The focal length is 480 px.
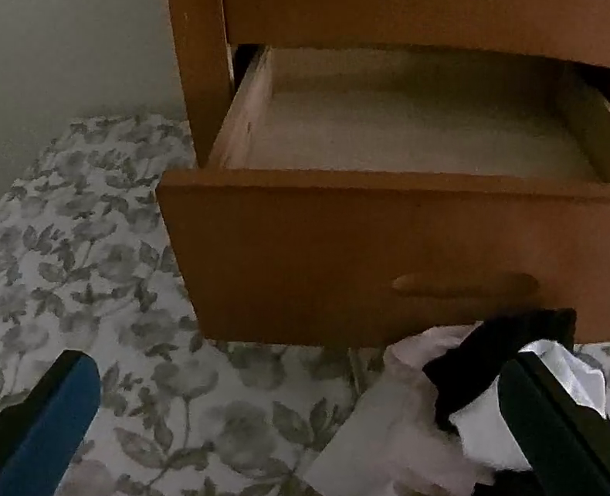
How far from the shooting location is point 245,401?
446mm

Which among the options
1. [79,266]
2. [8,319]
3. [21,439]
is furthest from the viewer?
[79,266]

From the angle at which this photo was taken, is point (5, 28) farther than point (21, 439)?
Yes

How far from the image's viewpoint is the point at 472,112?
1.587ft

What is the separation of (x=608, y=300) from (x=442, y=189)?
0.17 meters

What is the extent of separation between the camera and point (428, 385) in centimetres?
30.4

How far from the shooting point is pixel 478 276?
0.929 feet

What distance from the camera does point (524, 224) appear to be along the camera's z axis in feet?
0.82

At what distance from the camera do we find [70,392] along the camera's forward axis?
96mm

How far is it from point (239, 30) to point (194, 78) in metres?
0.06

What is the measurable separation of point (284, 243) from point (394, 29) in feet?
0.73

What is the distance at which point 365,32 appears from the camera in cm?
37.4

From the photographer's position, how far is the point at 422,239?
0.27 m

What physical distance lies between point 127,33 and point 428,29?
2.003 feet

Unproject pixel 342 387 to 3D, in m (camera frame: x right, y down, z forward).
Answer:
(0.037, 0.138, 0.453)

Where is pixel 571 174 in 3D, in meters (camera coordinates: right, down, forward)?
(0.261, -0.069, 0.408)

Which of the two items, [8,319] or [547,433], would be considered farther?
[8,319]

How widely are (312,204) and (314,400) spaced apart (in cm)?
25.6

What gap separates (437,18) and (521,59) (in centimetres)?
18.2

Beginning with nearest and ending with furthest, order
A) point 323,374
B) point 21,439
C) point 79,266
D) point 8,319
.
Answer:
point 21,439, point 323,374, point 8,319, point 79,266

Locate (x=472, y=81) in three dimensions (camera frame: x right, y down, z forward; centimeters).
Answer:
(19.5, -19.0, 49.9)

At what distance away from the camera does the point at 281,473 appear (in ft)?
1.29

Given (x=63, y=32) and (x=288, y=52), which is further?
(x=63, y=32)
